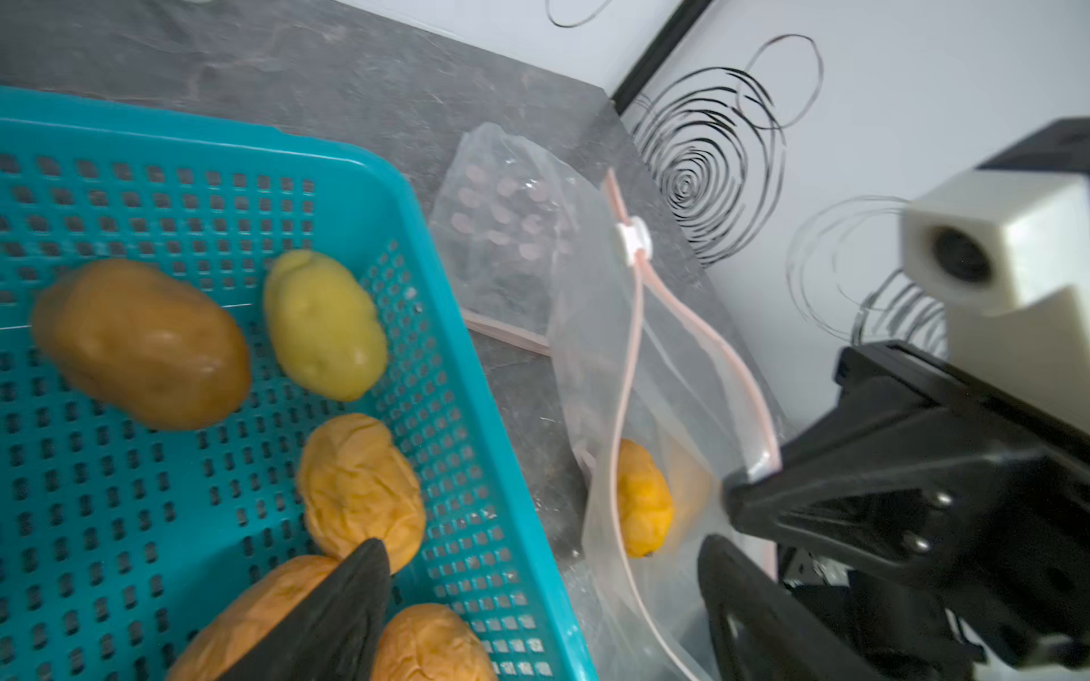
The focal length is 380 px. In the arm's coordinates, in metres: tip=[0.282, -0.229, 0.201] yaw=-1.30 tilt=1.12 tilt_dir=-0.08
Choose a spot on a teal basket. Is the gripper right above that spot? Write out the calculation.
Teal basket: at (145, 521)
Where the gripper would land: (360, 576)
Gap right in the image ≈ -0.107 m
Gap up in the image ≈ 0.021 m
Image right, in the arm's axes = (cos(yaw), sin(yaw)) = (cos(-1.30), sin(-1.30)) = (0.267, -0.964)
Image up, in the arm's axes = (-sin(yaw), cos(yaw)) = (0.964, 0.267)
Move = gap right × image right + gap up × image up = -0.107 × (0.267, -0.964) + 0.021 × (0.964, 0.267) = (-0.008, 0.109) m
Goal = tip + move = (0.282, -0.229) + (-0.008, 0.109) = (0.274, -0.120) m
Distance to move = √((-0.008)² + 0.109²) = 0.109 m
Lined up (within 0.02 m)? 0.109 ≥ 0.02, so no
